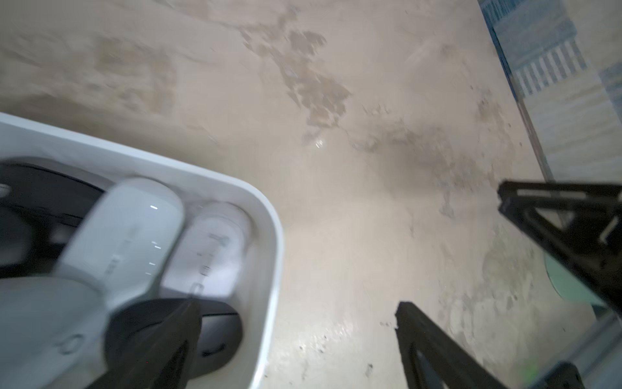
hey which is further back, the point at (267,128) or the point at (128,305) point at (267,128)
If you stretched a string from the point at (61,104) straight to the point at (312,121), how long would it be? Give it in inches. Leave out the unit. 10
What is the distance between the camera and the point at (345,282)? Give it in inches. Leave out the unit. 10
Which is farther from the spot the photo was taken from, the point at (343,127) or the point at (61,104)? point at (343,127)
dist the point at (364,303) to the point at (343,127)? Give it in inches. Leave out the unit. 8
is the point at (364,303) closer than 8in to the camera
Return a boolean. false
